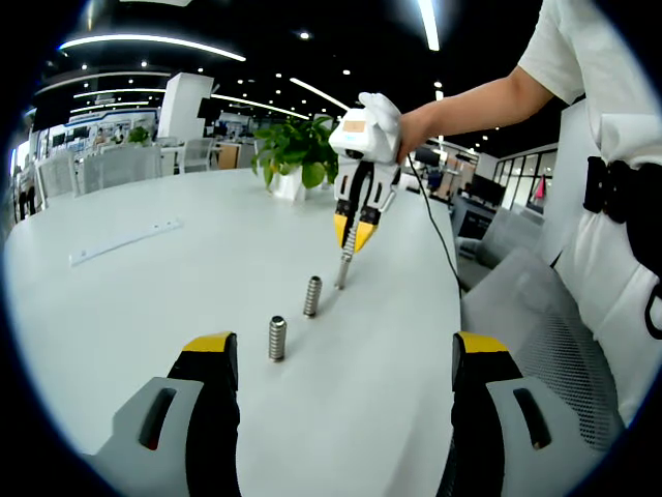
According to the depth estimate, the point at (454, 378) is 79 millimetres from the camera.
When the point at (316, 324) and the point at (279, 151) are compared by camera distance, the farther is the point at (279, 151).
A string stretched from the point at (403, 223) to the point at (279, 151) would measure 494 millimetres.
